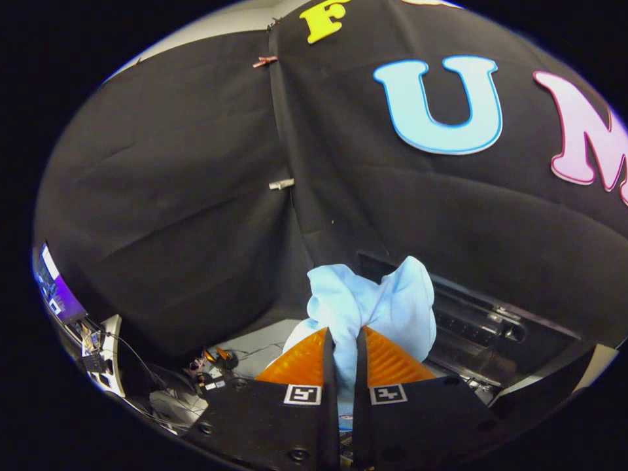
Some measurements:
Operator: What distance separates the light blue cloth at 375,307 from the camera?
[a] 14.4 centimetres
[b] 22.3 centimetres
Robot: a
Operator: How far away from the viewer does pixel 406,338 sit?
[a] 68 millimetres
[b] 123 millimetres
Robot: b
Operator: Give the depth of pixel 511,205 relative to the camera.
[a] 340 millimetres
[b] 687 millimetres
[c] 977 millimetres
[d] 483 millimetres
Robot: a
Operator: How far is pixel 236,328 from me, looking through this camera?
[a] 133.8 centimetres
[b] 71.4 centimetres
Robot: a
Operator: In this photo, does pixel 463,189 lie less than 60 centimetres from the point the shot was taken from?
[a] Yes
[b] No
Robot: a
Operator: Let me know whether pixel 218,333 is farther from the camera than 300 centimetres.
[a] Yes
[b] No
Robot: b
